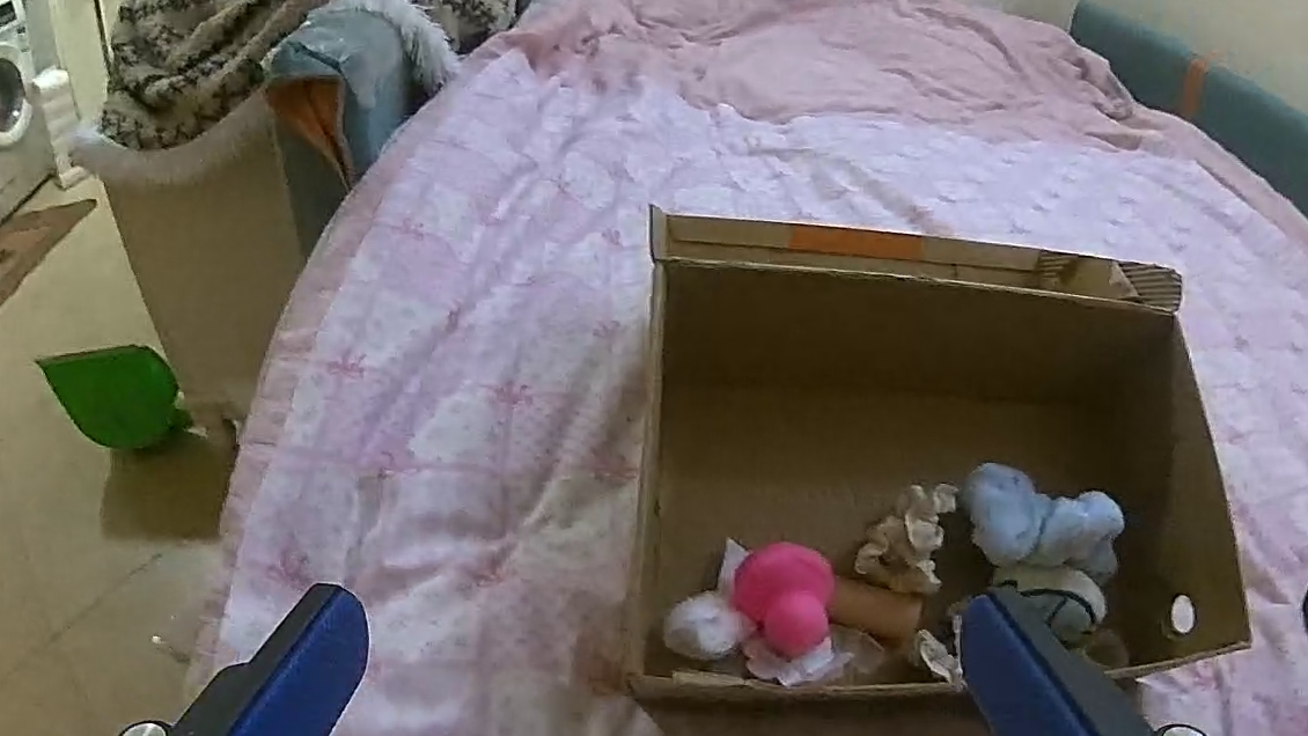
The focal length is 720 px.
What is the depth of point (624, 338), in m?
0.50
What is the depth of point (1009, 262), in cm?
48.5
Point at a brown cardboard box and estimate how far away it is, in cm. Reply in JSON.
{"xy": [822, 368], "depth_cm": 38.3}
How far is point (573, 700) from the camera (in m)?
0.30
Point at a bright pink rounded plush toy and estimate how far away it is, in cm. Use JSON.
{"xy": [784, 582], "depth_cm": 30.6}
